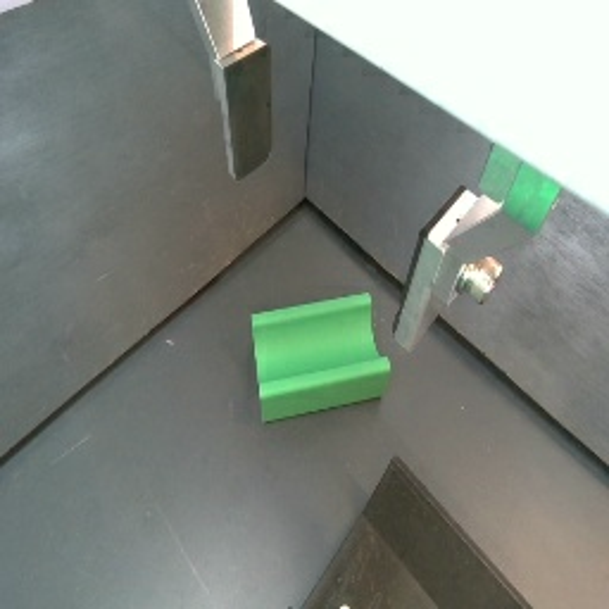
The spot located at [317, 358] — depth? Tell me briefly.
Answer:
Roughly 30.4 centimeters.
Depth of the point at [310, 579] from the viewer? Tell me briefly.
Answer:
24.8 centimeters.
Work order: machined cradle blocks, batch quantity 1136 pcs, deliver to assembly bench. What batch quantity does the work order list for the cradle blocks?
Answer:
1136 pcs
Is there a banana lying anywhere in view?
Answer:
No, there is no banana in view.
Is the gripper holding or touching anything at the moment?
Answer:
No, its fingers are open and nothing is between them.
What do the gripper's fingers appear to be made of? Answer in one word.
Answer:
Metal
